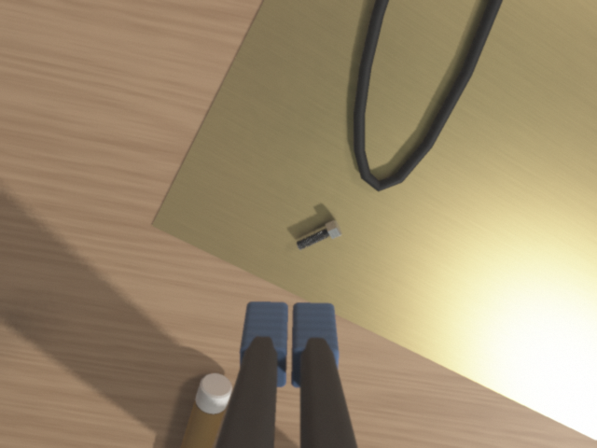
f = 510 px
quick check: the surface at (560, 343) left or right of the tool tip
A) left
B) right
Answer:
B
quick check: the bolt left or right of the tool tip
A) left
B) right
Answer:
B
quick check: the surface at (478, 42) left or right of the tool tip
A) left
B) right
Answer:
B
